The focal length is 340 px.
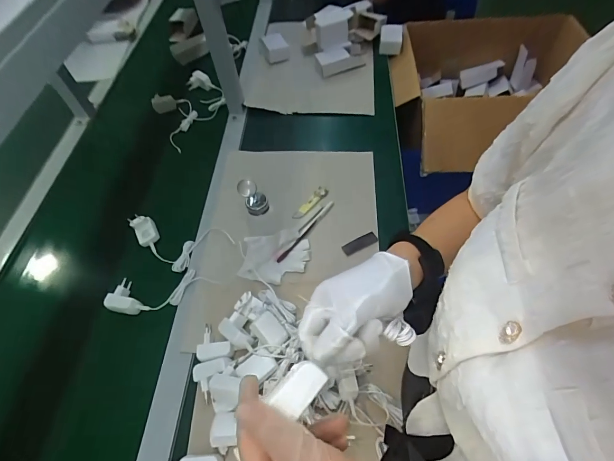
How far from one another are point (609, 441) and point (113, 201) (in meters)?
1.34

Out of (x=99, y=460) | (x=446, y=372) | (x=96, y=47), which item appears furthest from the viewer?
(x=96, y=47)

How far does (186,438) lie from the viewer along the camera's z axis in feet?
1.69

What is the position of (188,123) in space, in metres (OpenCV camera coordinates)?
(-0.321, -0.291, 0.925)

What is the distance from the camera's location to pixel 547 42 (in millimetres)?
1175

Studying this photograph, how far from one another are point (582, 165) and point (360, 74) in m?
0.92

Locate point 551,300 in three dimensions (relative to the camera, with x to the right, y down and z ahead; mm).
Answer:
(158, 45, 220)

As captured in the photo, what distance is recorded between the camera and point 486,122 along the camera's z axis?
105.2 cm

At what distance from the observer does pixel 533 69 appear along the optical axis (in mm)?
1201

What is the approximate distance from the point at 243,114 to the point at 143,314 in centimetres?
58.3

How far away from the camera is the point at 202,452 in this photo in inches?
19.99

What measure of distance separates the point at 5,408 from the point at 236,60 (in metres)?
1.08

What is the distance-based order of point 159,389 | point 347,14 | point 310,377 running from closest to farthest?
point 310,377
point 159,389
point 347,14

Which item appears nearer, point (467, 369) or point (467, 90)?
point (467, 369)

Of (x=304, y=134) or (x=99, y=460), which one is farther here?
(x=304, y=134)

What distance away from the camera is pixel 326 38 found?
103.4cm

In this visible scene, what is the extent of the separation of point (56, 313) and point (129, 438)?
0.789ft

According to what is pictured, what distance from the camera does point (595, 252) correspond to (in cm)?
20.3

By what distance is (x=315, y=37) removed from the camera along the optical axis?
1.06 metres

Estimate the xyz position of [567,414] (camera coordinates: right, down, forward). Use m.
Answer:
(0.147, 0.104, 0.192)

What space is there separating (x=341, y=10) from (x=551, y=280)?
1094 millimetres

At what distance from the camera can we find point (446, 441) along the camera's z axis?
1.115 feet

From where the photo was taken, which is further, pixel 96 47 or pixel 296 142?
pixel 96 47
